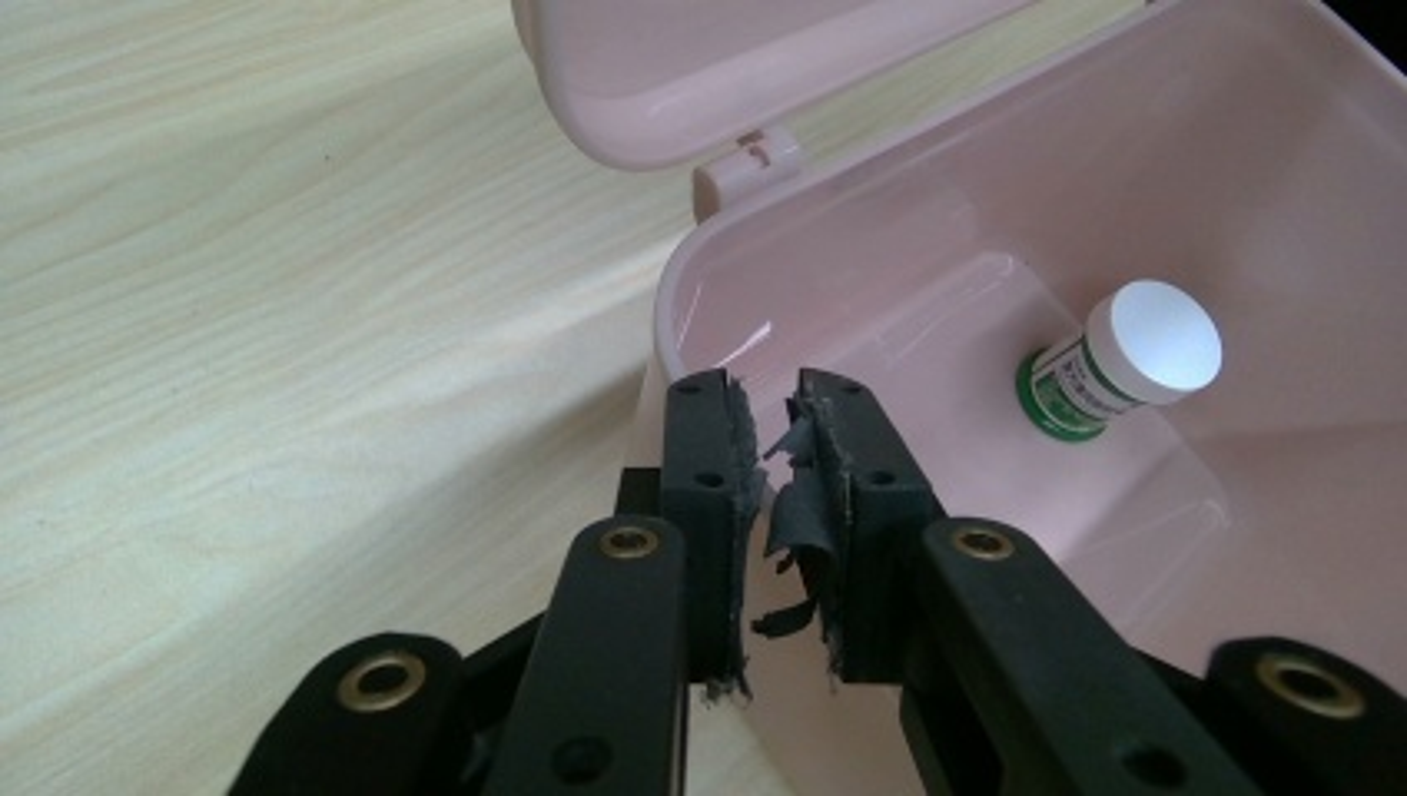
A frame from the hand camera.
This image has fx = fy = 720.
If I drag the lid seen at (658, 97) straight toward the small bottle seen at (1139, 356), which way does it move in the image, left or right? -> right
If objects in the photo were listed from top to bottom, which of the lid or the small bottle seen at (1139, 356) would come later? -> the small bottle
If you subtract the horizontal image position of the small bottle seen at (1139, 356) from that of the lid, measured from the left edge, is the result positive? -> no
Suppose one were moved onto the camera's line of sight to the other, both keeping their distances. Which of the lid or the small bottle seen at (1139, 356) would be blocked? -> the small bottle
